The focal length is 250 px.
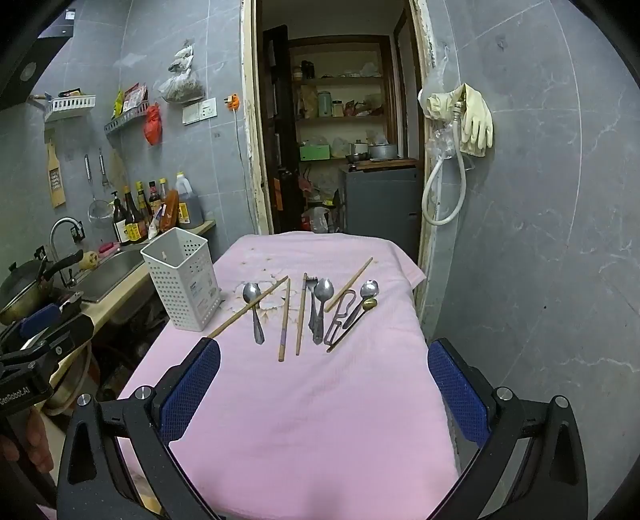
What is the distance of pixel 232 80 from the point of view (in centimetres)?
72.4

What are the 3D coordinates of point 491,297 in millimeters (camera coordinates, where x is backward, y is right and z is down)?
(-658, 550, 87)

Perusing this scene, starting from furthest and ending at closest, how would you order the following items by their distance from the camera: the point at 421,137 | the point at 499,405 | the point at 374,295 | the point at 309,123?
the point at 309,123 > the point at 421,137 > the point at 374,295 > the point at 499,405

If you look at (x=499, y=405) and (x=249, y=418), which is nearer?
(x=499, y=405)

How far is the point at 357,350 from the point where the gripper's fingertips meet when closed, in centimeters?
25.0

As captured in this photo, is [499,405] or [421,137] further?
[421,137]

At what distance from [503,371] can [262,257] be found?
78.1 centimetres

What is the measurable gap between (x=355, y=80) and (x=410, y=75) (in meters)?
0.592

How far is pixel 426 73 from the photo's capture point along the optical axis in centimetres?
67.1

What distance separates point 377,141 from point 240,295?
1791 mm

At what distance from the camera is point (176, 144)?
2.806ft

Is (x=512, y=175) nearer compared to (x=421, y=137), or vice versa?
(x=512, y=175)

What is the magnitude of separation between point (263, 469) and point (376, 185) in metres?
1.294

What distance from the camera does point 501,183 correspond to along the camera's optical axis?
1.807 ft

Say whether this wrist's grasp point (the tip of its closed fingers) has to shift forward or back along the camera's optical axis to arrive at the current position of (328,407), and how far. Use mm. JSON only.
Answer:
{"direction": "forward", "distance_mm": 146}

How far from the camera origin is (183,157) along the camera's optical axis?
88.5cm

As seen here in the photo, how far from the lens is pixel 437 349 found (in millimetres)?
97

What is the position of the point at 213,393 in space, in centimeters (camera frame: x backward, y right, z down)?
(-29.0, -15.1, 17.3)

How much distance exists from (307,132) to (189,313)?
2063mm

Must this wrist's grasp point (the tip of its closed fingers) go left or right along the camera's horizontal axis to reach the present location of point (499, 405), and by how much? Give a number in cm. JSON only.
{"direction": "right", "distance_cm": 5.6}

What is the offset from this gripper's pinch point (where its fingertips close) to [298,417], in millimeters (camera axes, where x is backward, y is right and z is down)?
(-133, -30, 144)

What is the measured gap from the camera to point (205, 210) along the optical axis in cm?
100.6

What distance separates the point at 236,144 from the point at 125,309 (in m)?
0.754

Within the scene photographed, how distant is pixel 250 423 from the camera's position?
0.254 m

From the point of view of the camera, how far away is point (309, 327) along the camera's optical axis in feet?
1.349

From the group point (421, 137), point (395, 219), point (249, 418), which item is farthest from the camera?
point (395, 219)

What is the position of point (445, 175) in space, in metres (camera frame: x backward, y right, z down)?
(-0.834, 0.487, -0.376)
